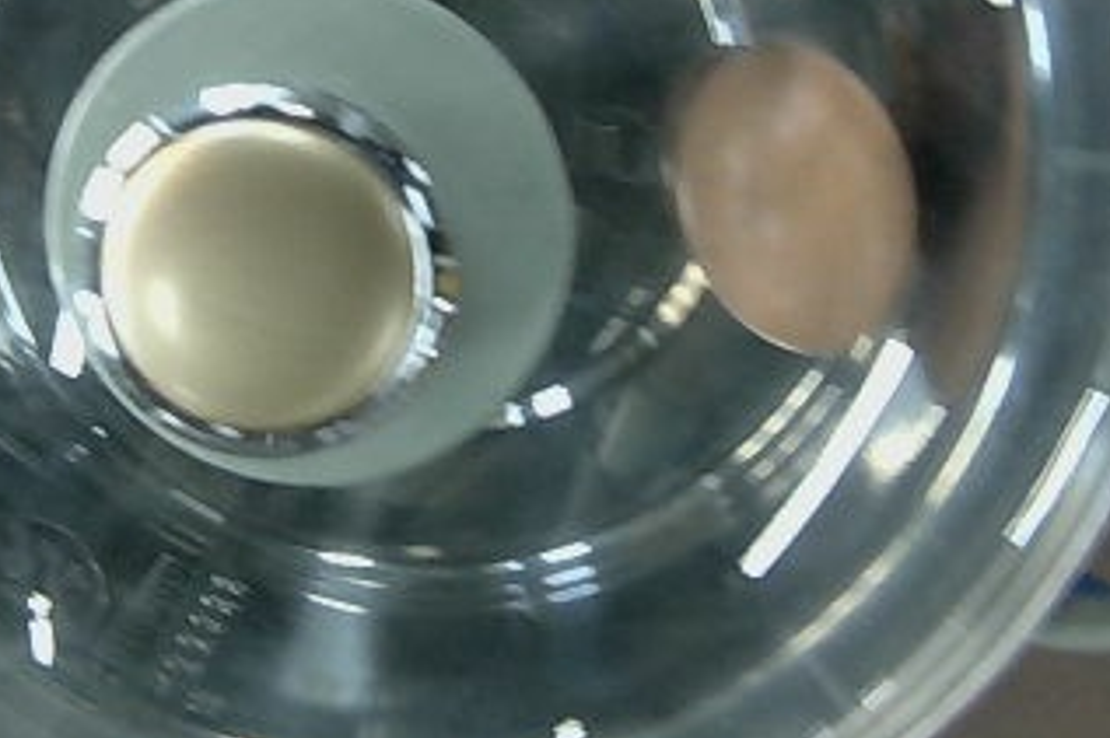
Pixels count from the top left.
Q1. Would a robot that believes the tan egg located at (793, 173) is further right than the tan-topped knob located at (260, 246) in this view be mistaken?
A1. No.

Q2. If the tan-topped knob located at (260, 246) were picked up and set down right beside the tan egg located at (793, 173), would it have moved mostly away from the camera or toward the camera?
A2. Away from the camera.

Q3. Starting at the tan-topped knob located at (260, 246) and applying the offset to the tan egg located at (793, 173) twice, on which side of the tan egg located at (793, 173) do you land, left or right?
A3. Right.

